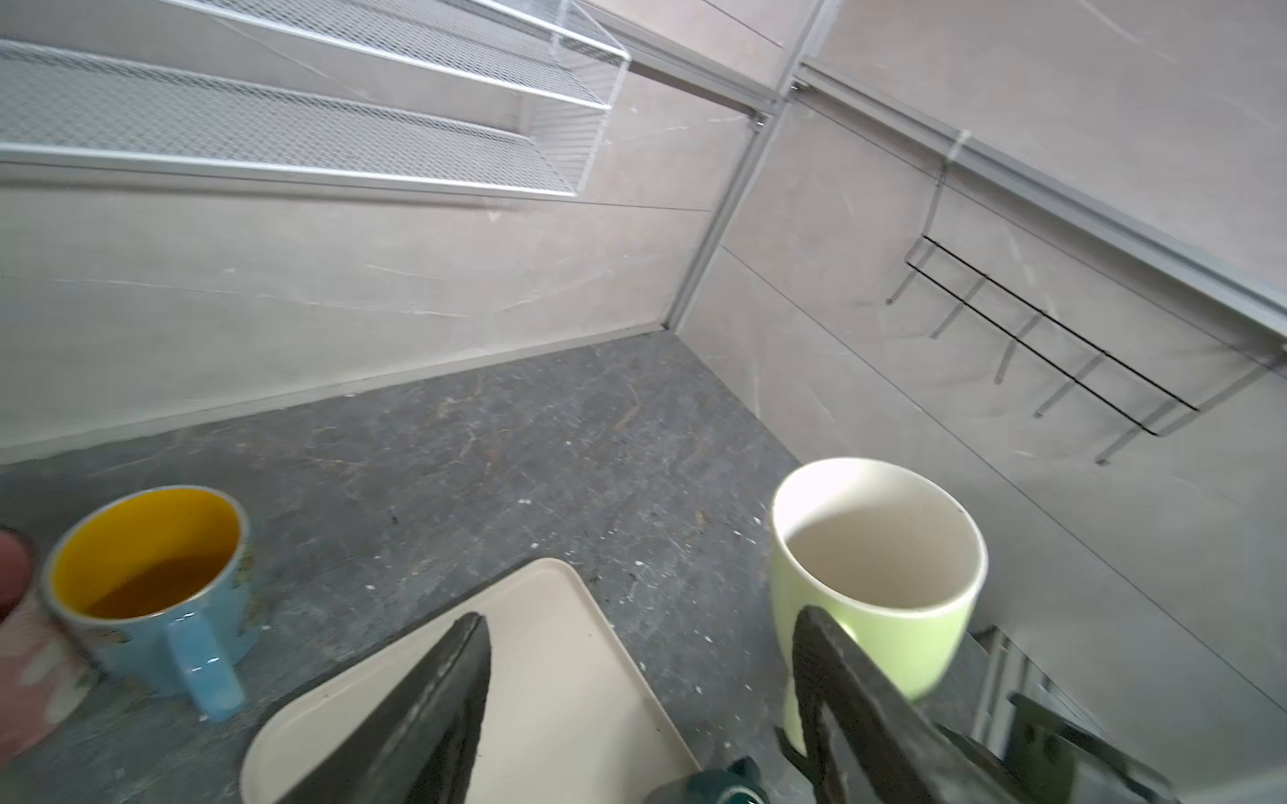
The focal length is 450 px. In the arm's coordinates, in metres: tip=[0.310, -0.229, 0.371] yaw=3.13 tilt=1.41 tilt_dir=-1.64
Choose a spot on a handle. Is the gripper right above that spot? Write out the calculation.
Handle: pixel (198, 657)
Spot straight below the gripper: below the image
Gap right in the image ≈ -0.179 m
Gap up in the image ≈ 0.077 m
Image right, in the arm's axes = (cos(yaw), sin(yaw)) = (cos(3.13), sin(3.13)) = (-1.000, 0.012)
Image up, in the arm's axes = (-sin(yaw), cos(yaw)) = (-0.012, -1.000)
Move = gap right · image right + gap up · image up = -0.179 · (-1.000, 0.012) + 0.077 · (-0.012, -1.000) = (0.178, -0.079) m
Target = tip + move = (0.310, -0.229) + (0.178, -0.079) = (0.488, -0.308) m
Distance to move = √(0.178² + (-0.079)²) = 0.195 m
Lined up (within 0.02 m)? 0.195 ≥ 0.02, so no
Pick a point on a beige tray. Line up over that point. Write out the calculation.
Beige tray: pixel (578, 738)
Spot straight below the gripper: below the image
Gap right in the image ≈ 0.072 m
Gap up in the image ≈ 0.093 m
Image right, in the arm's axes = (cos(yaw), sin(yaw)) = (cos(3.13), sin(3.13)) = (-1.000, 0.012)
Image up, in the arm's axes = (-sin(yaw), cos(yaw)) = (-0.012, -1.000)
Move = gap right · image right + gap up · image up = 0.072 · (-1.000, 0.012) + 0.093 · (-0.012, -1.000) = (-0.073, -0.092) m
Target = tip + move = (0.310, -0.229) + (-0.073, -0.092) = (0.237, -0.321) m
Distance to move = √((-0.073)² + (-0.092)²) = 0.117 m
Lined up to begin with (within 0.02 m)? 0.117 ≥ 0.02, so no
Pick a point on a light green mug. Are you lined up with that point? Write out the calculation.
Light green mug: pixel (878, 545)
Spot straight below the gripper: below the image
Gap right in the image ≈ 0.146 m
Gap up in the image ≈ 0.089 m
Image right, in the arm's axes = (cos(yaw), sin(yaw)) = (cos(3.13), sin(3.13)) = (-1.000, 0.012)
Image up, in the arm's axes = (-sin(yaw), cos(yaw)) = (-0.012, -1.000)
Move = gap right · image right + gap up · image up = 0.146 · (-1.000, 0.012) + 0.089 · (-0.012, -1.000) = (-0.147, -0.087) m
Target = tip + move = (0.310, -0.229) + (-0.147, -0.087) = (0.163, -0.316) m
Distance to move = √((-0.147)² + (-0.087)²) = 0.171 m
Lined up (within 0.02 m)? 0.171 ≥ 0.02, so no
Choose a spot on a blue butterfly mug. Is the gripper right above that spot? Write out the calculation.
Blue butterfly mug: pixel (145, 581)
Spot straight below the gripper: below the image
Gap right in the image ≈ -0.265 m
Gap up in the image ≈ 0.137 m
Image right, in the arm's axes = (cos(yaw), sin(yaw)) = (cos(3.13), sin(3.13)) = (-1.000, 0.012)
Image up, in the arm's axes = (-sin(yaw), cos(yaw)) = (-0.012, -1.000)
Move = gap right · image right + gap up · image up = -0.265 · (-1.000, 0.012) + 0.137 · (-0.012, -1.000) = (0.263, -0.140) m
Target = tip + move = (0.310, -0.229) + (0.263, -0.140) = (0.573, -0.369) m
Distance to move = √(0.263² + (-0.140)²) = 0.298 m
Lined up (within 0.02 m)? 0.298 ≥ 0.02, so no
